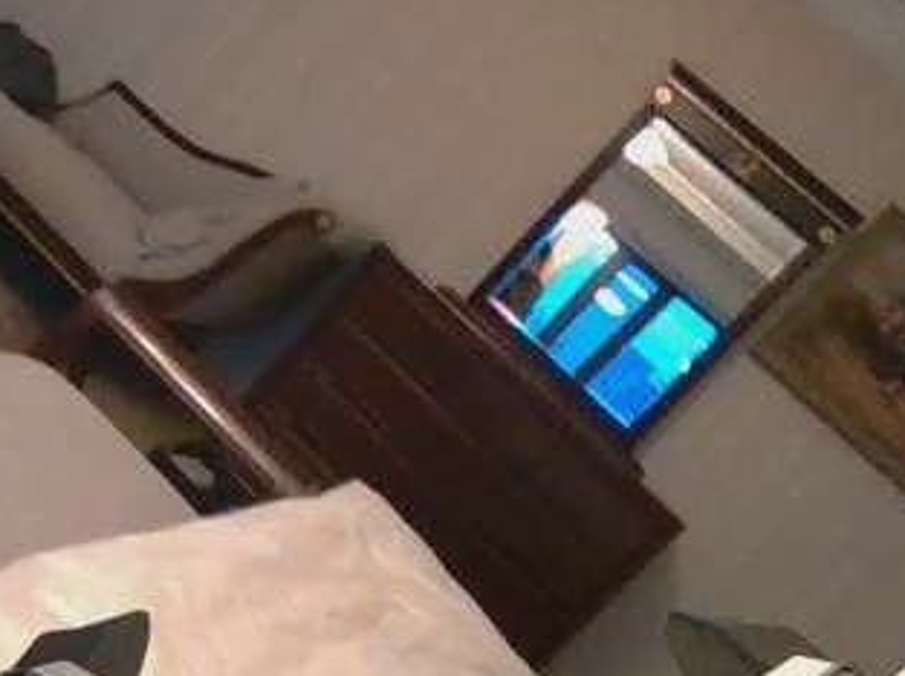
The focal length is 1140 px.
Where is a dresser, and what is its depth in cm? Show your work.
Position in the image: (406, 394)
Opposite edges: (312, 321), (617, 588)
Apparent size = √((617 - 312)² + (588 - 321)²) = 405 px
Actual size ≈ 111.5 cm
Distance from the camera = focal length × actual size / apparent size = 1140 × 111.5 / 405 = 313.9 cm
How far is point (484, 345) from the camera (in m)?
3.150
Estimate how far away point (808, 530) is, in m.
3.426
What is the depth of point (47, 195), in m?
3.210
